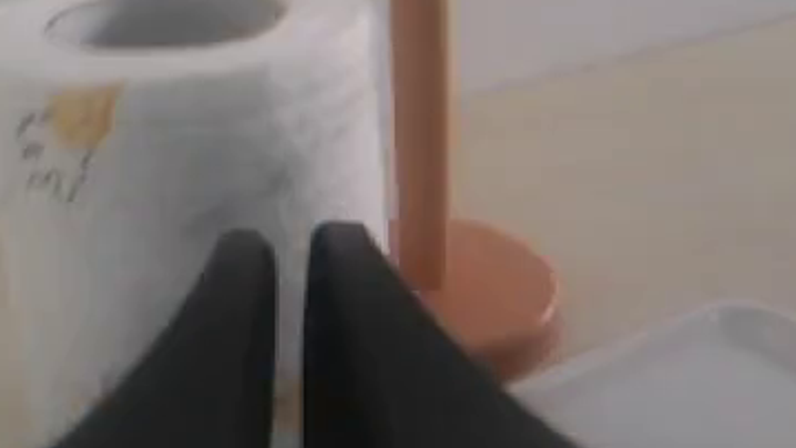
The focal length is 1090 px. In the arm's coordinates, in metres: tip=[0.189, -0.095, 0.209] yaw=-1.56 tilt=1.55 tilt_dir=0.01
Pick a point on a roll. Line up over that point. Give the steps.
Roll: at (167, 107)
Spot straight below the gripper: below the picture
Error right in the picture ~ -0.022 m
Error up in the picture ~ 0.070 m
Picture right, in the arm's axes = (cos(yaw), sin(yaw)) = (cos(-1.56), sin(-1.56)) = (0.011, -1.000)
Picture up, in the arm's axes = (-sin(yaw), cos(yaw)) = (1.000, 0.011)
Move = error right * picture right + error up * picture up = -0.022 * (0.011, -1.000) + 0.070 * (1.000, 0.011) = (0.070, 0.023) m
New position = tip + move = (0.189, -0.095) + (0.070, 0.023) = (0.259, -0.072) m
Length of the move = sqrt(0.070**2 + 0.023**2) = 0.074 m
Lined up already (within 0.02 m)? 0.074 >= 0.02, so no
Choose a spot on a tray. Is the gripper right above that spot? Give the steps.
Tray: at (759, 422)
Spot straight below the gripper: below the picture
Error right in the picture ~ 0.185 m
Error up in the picture ~ 0.266 m
Picture right, in the arm's axes = (cos(yaw), sin(yaw)) = (cos(-1.56), sin(-1.56)) = (0.011, -1.000)
Picture up, in the arm's axes = (-sin(yaw), cos(yaw)) = (1.000, 0.011)
Move = error right * picture right + error up * picture up = 0.185 * (0.011, -1.000) + 0.266 * (1.000, 0.011) = (0.268, -0.182) m
New position = tip + move = (0.189, -0.095) + (0.268, -0.182) = (0.457, -0.277) m
Length of the move = sqrt(0.268**2 + (-0.182)**2) = 0.324 m
Lined up (within 0.02 m)? 0.324 >= 0.02, so no
